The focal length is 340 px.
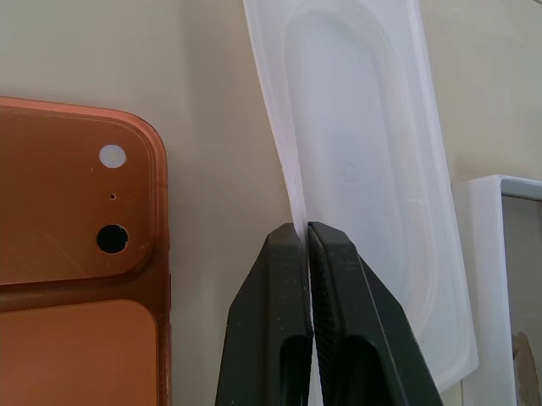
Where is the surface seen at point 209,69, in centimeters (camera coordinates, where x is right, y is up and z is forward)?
(-2.1, 4.5, 11.3)

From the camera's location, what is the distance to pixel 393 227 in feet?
0.450

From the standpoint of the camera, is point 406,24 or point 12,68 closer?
point 12,68

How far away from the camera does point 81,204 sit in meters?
0.080

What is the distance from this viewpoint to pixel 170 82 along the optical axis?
10.7 cm

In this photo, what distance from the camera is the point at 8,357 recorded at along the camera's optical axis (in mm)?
69

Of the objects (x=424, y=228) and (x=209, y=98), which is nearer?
(x=209, y=98)

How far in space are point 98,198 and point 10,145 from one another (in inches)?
0.86

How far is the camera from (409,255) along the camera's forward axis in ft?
0.456

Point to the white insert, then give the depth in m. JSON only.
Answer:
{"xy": [373, 170], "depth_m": 0.135}

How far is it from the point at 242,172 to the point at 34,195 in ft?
0.189

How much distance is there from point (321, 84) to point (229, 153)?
1.89 inches

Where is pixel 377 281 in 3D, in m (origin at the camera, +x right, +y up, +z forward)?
(0.022, -0.016, 0.069)

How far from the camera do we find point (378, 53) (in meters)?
0.145

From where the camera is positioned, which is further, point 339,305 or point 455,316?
point 455,316

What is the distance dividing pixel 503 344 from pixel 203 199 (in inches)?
5.40

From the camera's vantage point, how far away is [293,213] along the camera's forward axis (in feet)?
0.349

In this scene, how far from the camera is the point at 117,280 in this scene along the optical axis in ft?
0.268
